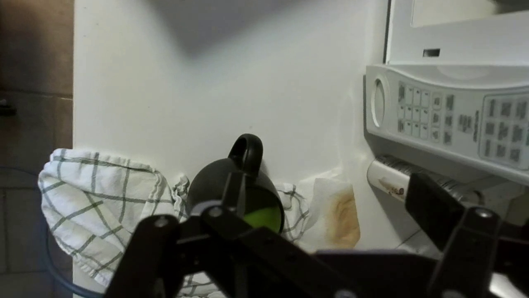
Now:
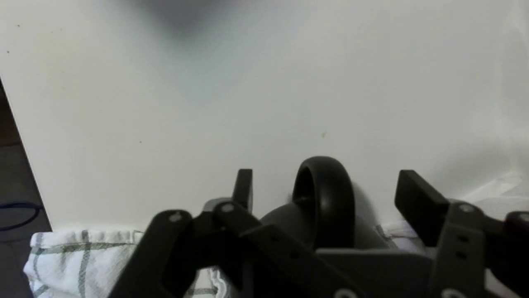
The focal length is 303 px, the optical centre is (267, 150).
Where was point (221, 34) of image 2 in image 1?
[210, 61]
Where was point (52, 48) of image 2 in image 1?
[112, 42]
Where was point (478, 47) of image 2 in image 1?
[331, 101]
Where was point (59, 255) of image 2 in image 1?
[78, 163]
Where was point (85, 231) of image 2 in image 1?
[97, 153]
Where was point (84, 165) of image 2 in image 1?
[109, 112]
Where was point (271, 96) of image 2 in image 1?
[228, 99]
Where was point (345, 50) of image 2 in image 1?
[270, 86]
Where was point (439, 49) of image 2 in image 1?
[314, 97]
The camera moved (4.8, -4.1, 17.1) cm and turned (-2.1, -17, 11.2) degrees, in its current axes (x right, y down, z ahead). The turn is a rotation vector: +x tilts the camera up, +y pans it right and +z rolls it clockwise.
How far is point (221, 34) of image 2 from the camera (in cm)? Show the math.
In image 1: (210, 61)
Lens distortion: small
With the camera's turn undone = (210, 61) rotated by (2.1, 17, -11.2) degrees = (283, 55)
Parallax in x = 283 - 221 = 62 px
Pixels from centre = 283 - 267 = 16 px
Depth = (focal length · move right - pixels from centre · move ahead) / parallax = (303 · 4.8 - 16 · 17.1) / 62 = (1454.4 - 273.6) / 62 = 1180.8 / 62 = 19.0 cm
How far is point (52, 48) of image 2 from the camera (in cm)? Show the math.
In image 1: (112, 42)
Lens distortion: small
With the camera's turn undone = (112, 42) rotated by (2.1, 17, -11.2) degrees = (195, 62)
Parallax in x = 195 - 52 = 143 px
Pixels from centre = 195 - 267 = -72 px
Depth = (focal length · move right - pixels from centre · move ahead) / parallax = (303 · 4.8 - (-72) · 17.1) / 143 = (1454.4 - (-1231.2)) / 143 = 2685.6 / 143 = 18.8 cm
